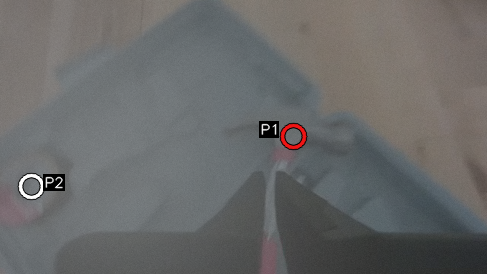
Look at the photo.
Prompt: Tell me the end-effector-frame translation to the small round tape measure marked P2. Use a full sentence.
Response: For the tool tip to get to the small round tape measure marked P2, move it 14.7 cm to the left, 2.8 cm down and 3.9 cm forward.

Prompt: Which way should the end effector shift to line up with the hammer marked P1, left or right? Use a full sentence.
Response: To grasp the hammer marked P1, the jaws have to slide right.

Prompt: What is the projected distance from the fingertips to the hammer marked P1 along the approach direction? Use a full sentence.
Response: Along the gripper's pointing direction, the hammer marked P1 lies ahead of the fingertips by 4.3 cm.

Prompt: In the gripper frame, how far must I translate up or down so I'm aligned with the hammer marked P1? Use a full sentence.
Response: Viewed through the wrist-mounted camera, the hammer marked P1 is displaced vertically from the gripper's boresight by 0.5 cm up.

